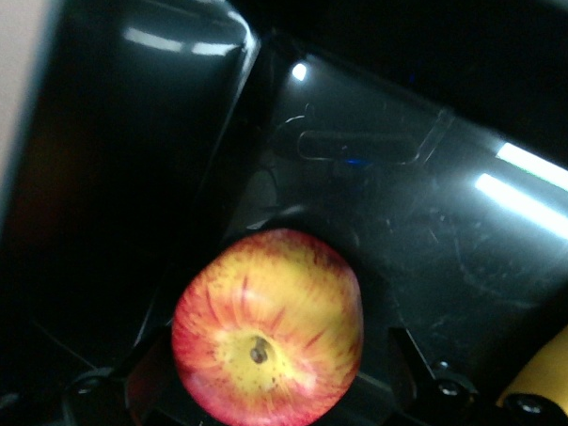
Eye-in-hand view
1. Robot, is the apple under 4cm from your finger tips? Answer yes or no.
No.
